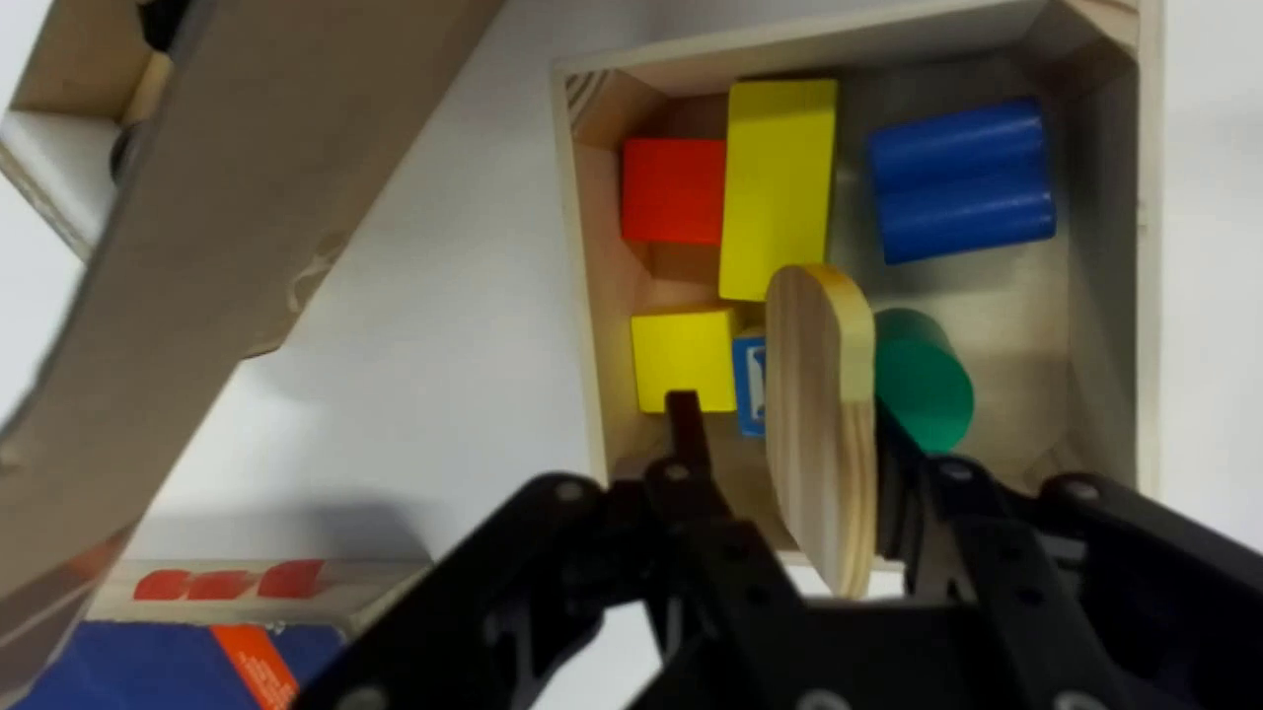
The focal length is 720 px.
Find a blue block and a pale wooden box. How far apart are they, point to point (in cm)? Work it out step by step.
Blue block: at (752, 341), depth ~ 19.8 cm
Pale wooden box: at (1046, 304), depth ~ 20.6 cm
Offset across the image ~ 8.5 cm
Depth offset = 20.6 - 19.8 = 0.8 cm
Straight-line distance = sqrt(offset across the image**2 + depth offset**2) = sqrt(8.5**2 + 0.8**2) = 8.5 cm
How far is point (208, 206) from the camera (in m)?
0.084
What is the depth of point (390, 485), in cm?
29.1
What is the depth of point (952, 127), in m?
0.173
